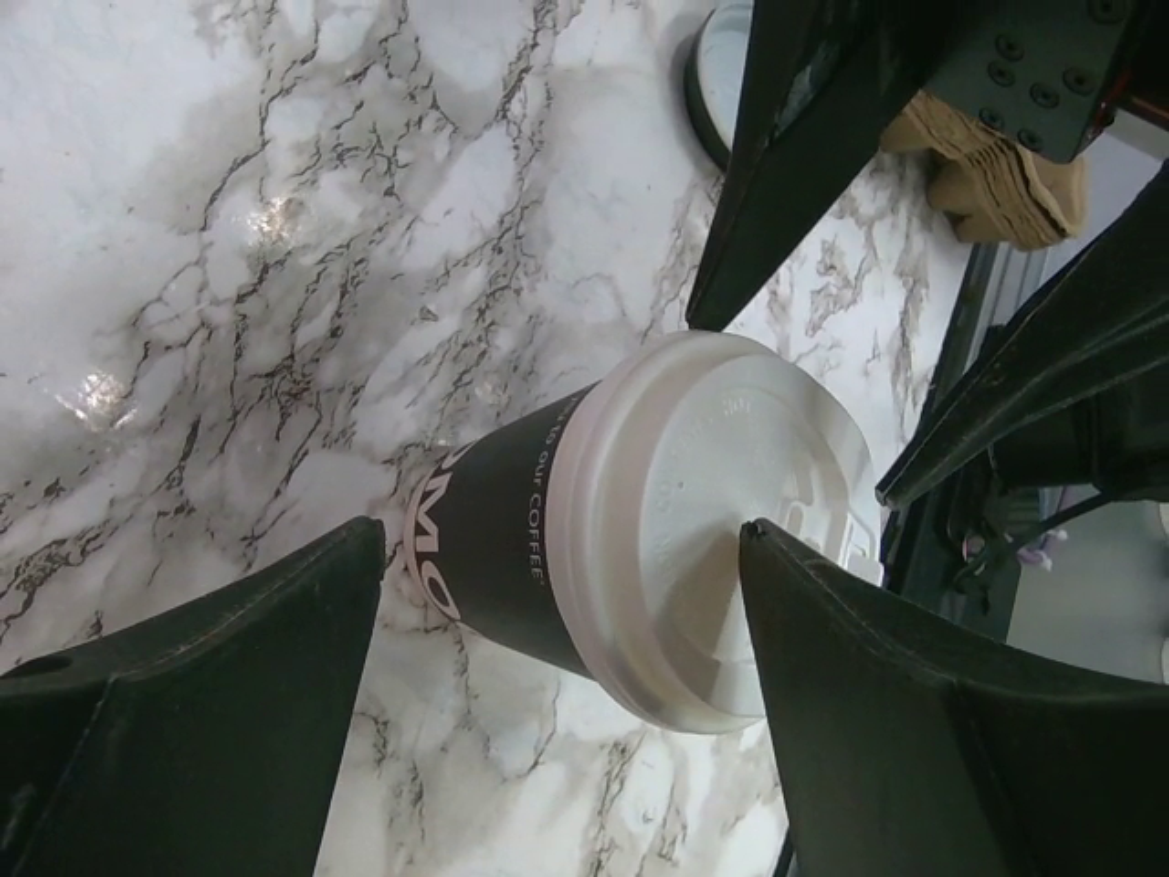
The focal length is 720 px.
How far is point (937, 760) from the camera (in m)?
0.067
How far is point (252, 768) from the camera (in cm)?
9.3
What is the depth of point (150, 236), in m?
0.195
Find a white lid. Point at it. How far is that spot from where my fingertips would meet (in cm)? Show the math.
Where the fingertips would meet: at (558, 537), depth: about 14.9 cm
White lid: at (707, 437), depth: about 14.6 cm
Ahead = object depth - fingertip depth = 14.6 - 14.9 = -0.3 cm
Right of the fingertips: about 3.0 cm
Down from the fingertips: about -2.1 cm
Total distance = sqrt(ahead^2 + right^2 + down^2) = sqrt((-0.3)^2 + 3.0^2 + (-2.1)^2) = 3.7 cm
